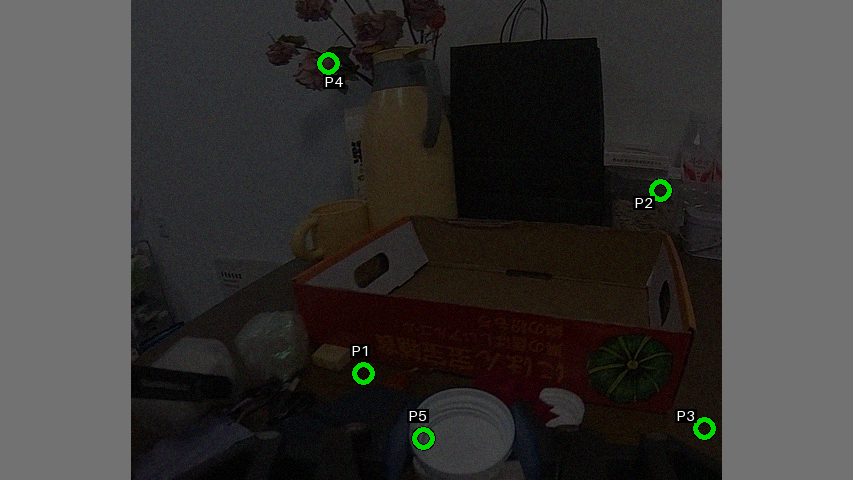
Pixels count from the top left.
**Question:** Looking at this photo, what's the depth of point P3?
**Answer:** It's 21.1 cm away.

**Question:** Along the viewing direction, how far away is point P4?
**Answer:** Close to 63.9 cm.

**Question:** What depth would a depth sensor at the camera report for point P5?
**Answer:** About 11.3 cm from the camera.

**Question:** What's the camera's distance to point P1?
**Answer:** Looks like 32.6 cm.

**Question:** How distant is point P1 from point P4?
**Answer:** roughly 53.6 cm

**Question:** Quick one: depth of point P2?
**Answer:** 52.9 cm.

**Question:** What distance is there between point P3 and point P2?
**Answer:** Around 40.9 cm.

